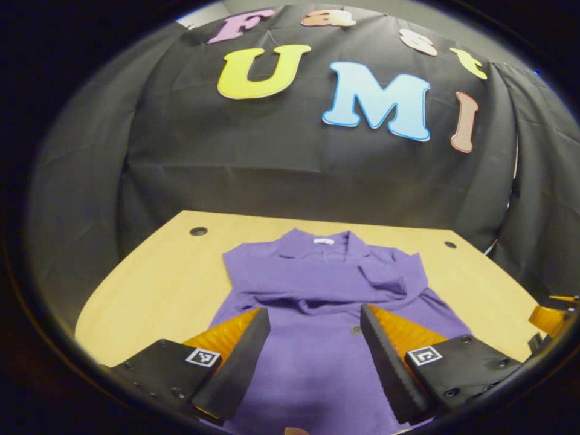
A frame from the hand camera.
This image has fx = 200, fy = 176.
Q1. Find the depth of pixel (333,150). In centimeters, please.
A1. 57.5 cm

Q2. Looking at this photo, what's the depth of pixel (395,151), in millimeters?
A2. 546 mm

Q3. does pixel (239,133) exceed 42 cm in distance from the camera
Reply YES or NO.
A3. YES

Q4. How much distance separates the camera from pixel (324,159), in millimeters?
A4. 591 mm

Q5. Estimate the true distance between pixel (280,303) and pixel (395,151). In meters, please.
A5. 0.613 m

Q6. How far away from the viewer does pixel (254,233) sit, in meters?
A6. 0.565 m

